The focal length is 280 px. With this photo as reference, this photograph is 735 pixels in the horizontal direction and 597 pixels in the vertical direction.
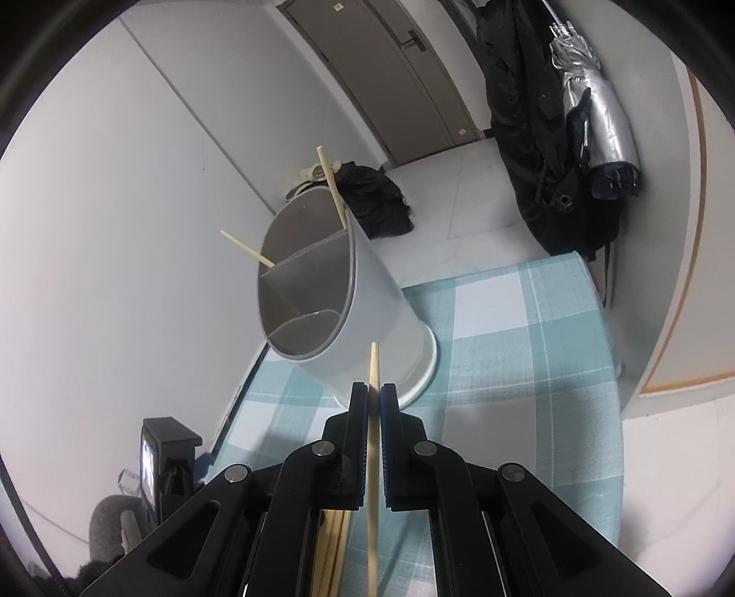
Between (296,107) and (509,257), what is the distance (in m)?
1.70

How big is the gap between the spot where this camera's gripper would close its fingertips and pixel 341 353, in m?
0.07

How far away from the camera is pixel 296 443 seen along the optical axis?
0.28 metres

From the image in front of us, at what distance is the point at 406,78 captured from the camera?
1.64 m

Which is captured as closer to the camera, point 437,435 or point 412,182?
point 437,435

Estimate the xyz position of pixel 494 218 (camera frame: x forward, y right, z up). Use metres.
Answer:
(1.087, 0.517, 0.431)

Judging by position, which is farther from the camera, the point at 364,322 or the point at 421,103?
the point at 421,103

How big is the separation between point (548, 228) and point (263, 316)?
1.317ft

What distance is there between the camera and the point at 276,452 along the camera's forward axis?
0.920ft

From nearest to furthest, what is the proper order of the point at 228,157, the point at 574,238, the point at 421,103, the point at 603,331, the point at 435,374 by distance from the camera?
the point at 603,331 → the point at 435,374 → the point at 574,238 → the point at 228,157 → the point at 421,103

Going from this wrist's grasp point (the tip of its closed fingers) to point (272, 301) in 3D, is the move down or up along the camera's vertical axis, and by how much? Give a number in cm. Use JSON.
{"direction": "up", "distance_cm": 5.2}

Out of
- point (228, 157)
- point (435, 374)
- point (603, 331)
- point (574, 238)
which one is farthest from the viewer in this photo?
point (228, 157)

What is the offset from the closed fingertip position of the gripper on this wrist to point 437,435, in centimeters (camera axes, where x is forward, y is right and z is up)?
(8.0, 4.9, -5.6)

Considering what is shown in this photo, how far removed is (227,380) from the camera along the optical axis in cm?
103.8

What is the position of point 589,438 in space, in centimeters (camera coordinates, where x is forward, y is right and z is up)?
(13.8, 14.6, -8.2)

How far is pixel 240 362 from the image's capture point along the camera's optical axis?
3.603ft

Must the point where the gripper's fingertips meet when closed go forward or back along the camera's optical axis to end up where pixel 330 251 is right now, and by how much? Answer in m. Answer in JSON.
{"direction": "forward", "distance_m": 0.073}

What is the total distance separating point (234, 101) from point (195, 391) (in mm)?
1503

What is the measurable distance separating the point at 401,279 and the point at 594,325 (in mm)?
961

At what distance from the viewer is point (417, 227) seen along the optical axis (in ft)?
4.46

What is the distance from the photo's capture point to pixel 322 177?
1226mm

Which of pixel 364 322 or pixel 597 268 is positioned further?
pixel 597 268

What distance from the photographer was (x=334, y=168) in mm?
1243

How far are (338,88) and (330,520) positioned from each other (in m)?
2.68

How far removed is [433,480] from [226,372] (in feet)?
3.85

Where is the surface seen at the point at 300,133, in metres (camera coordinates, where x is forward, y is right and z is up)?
(1.512, -0.482, 1.206)

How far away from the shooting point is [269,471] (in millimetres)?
71
